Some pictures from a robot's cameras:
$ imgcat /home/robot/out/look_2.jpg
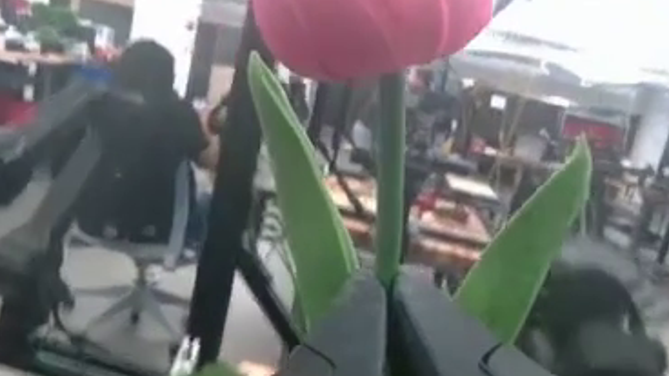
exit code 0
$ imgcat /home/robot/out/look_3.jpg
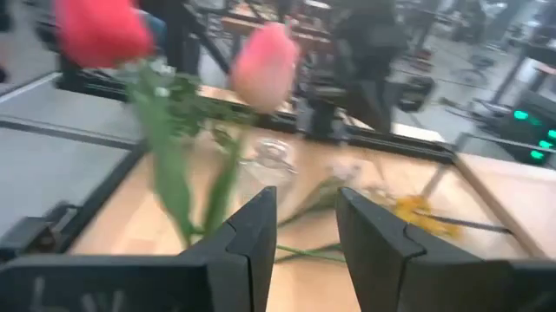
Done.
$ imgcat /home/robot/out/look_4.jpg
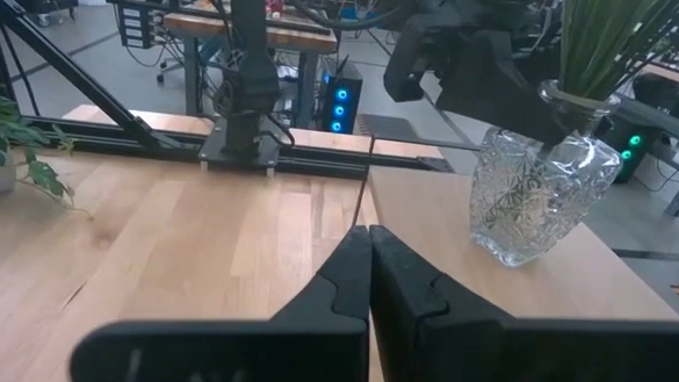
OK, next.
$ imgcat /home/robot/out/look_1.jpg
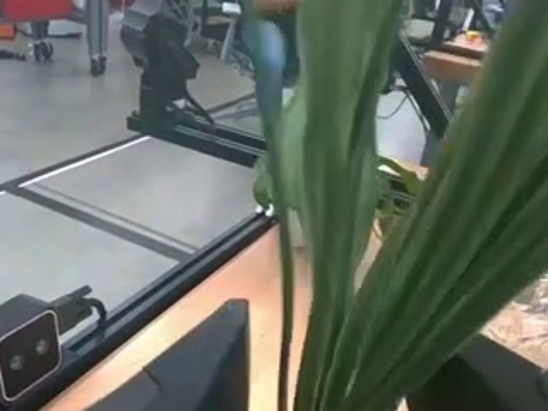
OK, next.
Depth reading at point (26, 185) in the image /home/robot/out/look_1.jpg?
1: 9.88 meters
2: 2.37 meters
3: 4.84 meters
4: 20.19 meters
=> 2
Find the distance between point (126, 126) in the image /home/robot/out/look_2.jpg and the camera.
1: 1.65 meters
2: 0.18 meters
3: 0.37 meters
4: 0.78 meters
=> 4
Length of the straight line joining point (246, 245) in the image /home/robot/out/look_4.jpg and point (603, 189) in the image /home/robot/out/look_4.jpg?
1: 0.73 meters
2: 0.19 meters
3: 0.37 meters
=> 3
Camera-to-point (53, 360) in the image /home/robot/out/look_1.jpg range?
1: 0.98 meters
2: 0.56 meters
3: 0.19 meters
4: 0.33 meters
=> 4
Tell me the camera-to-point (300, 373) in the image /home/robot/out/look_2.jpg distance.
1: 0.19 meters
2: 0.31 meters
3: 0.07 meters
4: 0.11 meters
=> 3
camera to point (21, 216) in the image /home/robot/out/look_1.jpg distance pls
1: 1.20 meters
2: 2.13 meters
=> 2
